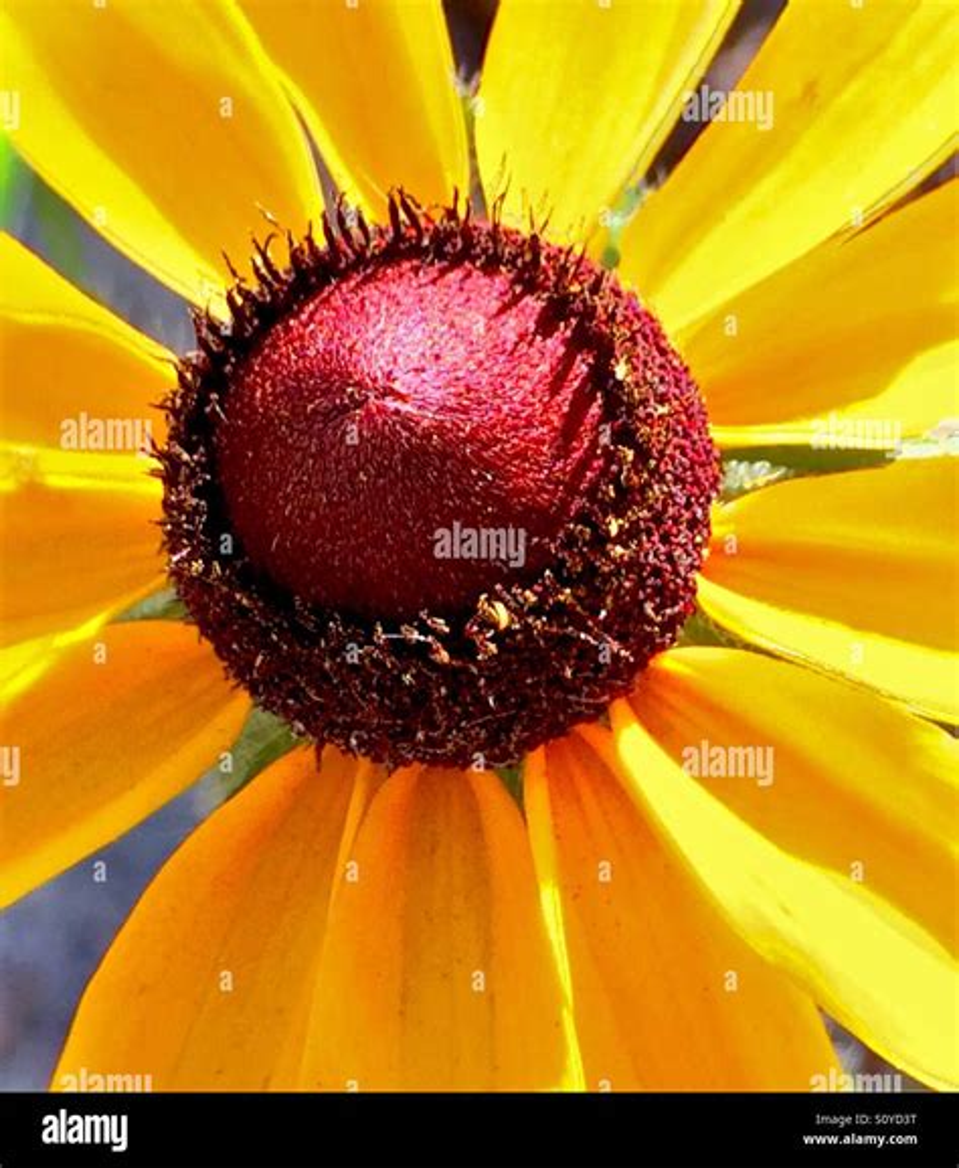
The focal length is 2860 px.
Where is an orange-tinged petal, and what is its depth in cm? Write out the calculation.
Position in the image: (658, 950)
Endpoints: (529, 760), (755, 1088)
Span in the image = √((755 − 529)² + (1088 − 760)²) = 398 px
Physical span ≈ 1.4 cm
Depth = focal length × physical span ÷ span in the image = 2860 × 1.4 ÷ 398 = 10.1 cm
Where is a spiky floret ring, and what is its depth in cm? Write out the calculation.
Position in the image: (436, 488)
Endpoints: (253, 262), (609, 699)
Span in the image = √((609 − 253)² + (699 − 262)²) = 564 px
Physical span ≈ 1.9 cm
Depth = focal length × physical span ÷ span in the image = 2860 × 1.9 ÷ 564 = 9.6 cm
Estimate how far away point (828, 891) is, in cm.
9.4
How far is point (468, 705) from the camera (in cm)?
9.6
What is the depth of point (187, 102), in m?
0.107
